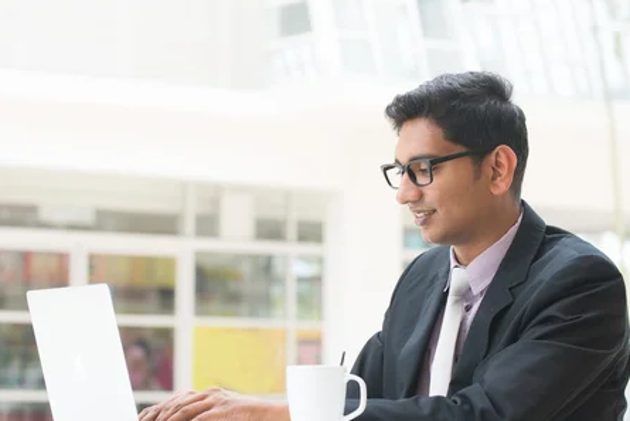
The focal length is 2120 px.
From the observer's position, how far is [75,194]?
18220mm

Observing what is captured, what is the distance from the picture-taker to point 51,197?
18.1 m

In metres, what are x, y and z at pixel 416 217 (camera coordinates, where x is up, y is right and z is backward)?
(-0.01, 0.19, -3.97)

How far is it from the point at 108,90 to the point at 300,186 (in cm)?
242

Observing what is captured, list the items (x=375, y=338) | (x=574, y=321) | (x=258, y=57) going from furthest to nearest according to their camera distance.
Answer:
(x=258, y=57)
(x=375, y=338)
(x=574, y=321)

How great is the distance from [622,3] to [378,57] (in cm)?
369

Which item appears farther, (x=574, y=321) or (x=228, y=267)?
(x=228, y=267)

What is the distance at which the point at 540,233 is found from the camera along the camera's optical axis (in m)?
4.09

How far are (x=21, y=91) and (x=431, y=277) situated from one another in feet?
41.5

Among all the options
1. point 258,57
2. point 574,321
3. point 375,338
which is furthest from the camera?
point 258,57

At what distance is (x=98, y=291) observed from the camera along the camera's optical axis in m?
3.33

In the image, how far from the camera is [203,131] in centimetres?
1792

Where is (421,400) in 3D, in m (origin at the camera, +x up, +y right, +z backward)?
(-0.32, 0.18, -3.53)

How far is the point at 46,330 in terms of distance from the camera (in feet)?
11.7

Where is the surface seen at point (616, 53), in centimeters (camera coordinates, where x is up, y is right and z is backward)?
(144, 277, -1949)

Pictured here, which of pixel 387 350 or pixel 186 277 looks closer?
pixel 387 350

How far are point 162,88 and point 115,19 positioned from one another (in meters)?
0.69

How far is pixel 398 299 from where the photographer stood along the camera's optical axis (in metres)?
4.37

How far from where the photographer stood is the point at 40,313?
11.8ft

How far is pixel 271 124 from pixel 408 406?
14.9m

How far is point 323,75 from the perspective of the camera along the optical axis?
691 inches

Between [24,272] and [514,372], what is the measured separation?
14.6 metres

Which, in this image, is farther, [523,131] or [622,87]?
[622,87]
